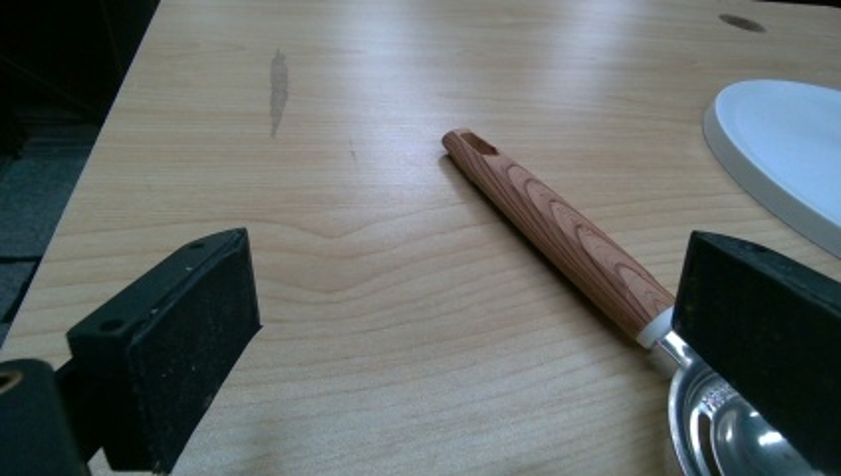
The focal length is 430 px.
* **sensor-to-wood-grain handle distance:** 0.141 m
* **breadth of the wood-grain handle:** 0.019 m
